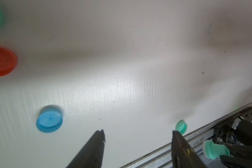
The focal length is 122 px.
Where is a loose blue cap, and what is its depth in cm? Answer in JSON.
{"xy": [49, 118], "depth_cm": 14.6}
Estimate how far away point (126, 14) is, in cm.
16.3
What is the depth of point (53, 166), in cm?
16.2
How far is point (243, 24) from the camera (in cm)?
29.0
